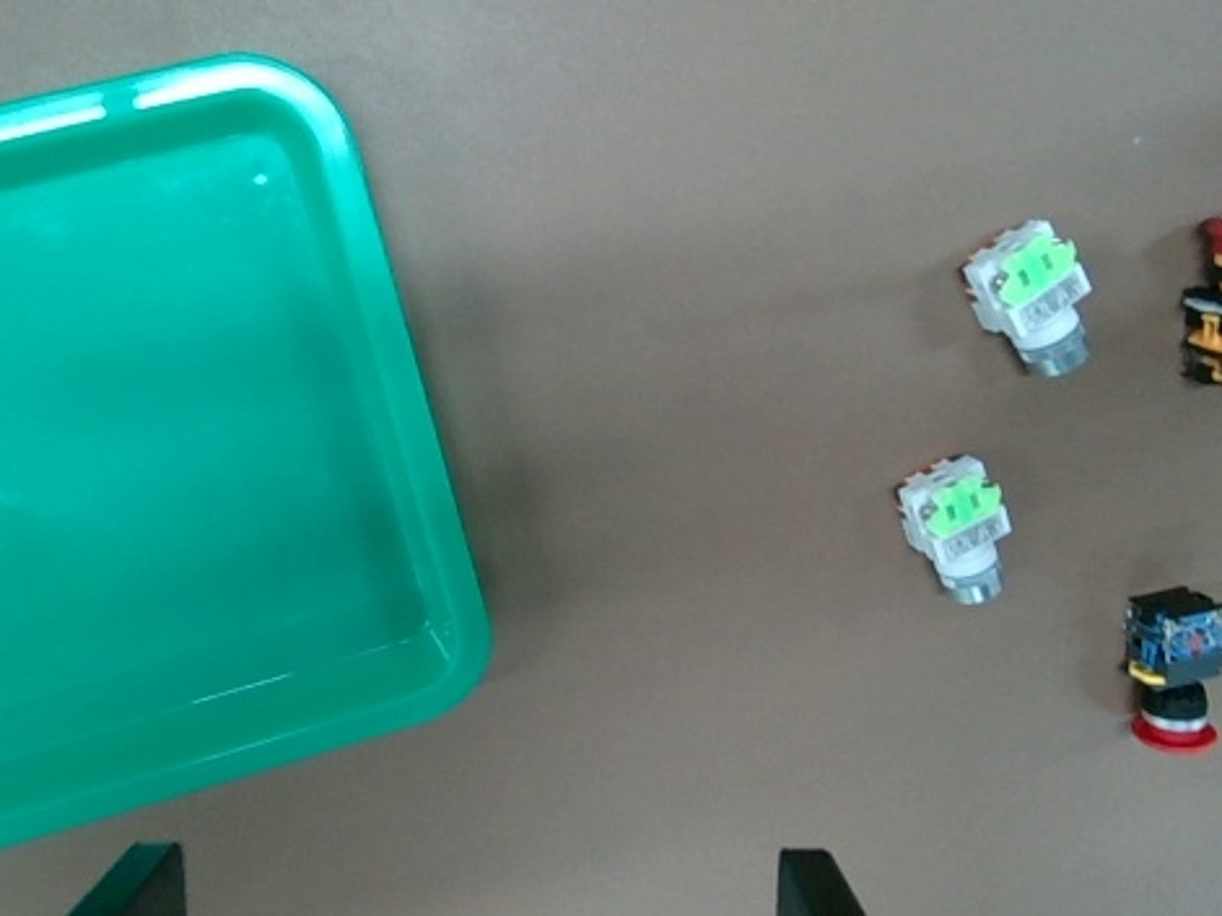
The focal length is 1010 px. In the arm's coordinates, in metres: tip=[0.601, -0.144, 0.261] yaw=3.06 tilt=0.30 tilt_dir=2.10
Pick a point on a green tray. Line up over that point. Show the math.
Green tray: at (442, 556)
Going straight down, the gripper lands at: (412, 454)
Offset right in the image ~ 0.009 m
Offset up in the image ~ -0.042 m
Image right, in the arm's axes = (cos(yaw), sin(yaw)) = (cos(3.06), sin(3.06)) = (-0.997, 0.082)
Image up, in the arm's axes = (-sin(yaw), cos(yaw)) = (-0.082, -0.997)
Move = offset right * image right + offset up * image up = 0.009 * (-0.997, 0.082) + (-0.042) * (-0.082, -0.997) = (-0.006, 0.043) m
New position = tip + move = (0.601, -0.144) + (-0.006, 0.043) = (0.595, -0.101) m
Length of the move = sqrt((-0.006)**2 + 0.043**2) = 0.043 m
Lined up before moving (within 0.02 m)? 0.043 >= 0.02, so no
